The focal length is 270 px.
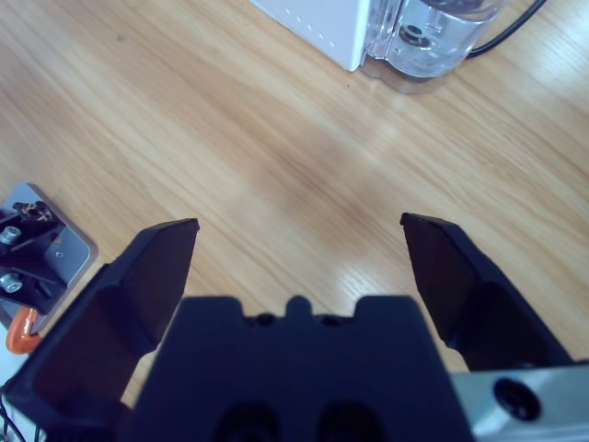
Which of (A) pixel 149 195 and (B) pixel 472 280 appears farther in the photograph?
(A) pixel 149 195

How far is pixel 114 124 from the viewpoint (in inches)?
10.22

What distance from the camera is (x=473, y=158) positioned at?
0.23 m

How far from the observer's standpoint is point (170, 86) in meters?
0.26

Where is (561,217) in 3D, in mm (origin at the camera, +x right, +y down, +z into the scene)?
(212, -13, 218)

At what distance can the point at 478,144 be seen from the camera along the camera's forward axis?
0.742 feet

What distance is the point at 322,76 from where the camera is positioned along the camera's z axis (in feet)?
0.79

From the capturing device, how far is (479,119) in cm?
22.6

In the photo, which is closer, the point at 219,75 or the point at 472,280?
the point at 472,280

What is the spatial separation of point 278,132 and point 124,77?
0.16 m

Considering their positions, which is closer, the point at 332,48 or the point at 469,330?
the point at 469,330

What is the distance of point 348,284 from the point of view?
9.22 inches

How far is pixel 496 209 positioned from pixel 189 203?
10.41 inches

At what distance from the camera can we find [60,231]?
25.2cm

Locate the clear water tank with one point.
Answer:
[432, 32]

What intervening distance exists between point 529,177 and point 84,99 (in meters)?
0.41

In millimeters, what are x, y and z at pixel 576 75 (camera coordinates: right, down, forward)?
(232, -133, 218)

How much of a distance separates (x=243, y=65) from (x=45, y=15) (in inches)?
9.33
